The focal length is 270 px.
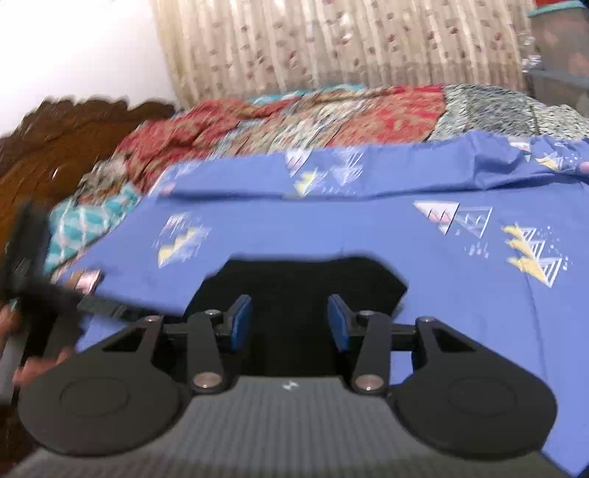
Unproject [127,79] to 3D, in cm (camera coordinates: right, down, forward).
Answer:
(-109.1, -114.6, 136.5)

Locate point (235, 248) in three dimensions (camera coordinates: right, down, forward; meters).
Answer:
(-0.111, -0.016, 0.518)

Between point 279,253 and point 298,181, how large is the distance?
10.86 inches

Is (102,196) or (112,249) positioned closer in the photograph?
(112,249)

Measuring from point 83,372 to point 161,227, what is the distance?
0.740m

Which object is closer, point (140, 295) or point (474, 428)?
point (474, 428)

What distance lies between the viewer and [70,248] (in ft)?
2.332

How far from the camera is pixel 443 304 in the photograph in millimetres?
281

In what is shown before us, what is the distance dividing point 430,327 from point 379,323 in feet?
0.060

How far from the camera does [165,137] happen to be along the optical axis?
3.541 feet

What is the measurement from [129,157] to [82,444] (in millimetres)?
1327

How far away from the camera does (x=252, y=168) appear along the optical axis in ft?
2.508

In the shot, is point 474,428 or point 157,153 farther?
point 157,153

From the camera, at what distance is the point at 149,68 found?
57.30 inches

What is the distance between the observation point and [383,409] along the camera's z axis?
5.3cm

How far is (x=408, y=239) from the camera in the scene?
1.314 ft

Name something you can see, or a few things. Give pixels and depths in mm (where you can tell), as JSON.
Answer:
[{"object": "dark wooden headboard", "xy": [66, 146], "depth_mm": 1072}, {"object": "pants", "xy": [305, 279]}]

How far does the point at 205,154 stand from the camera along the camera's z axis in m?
0.976
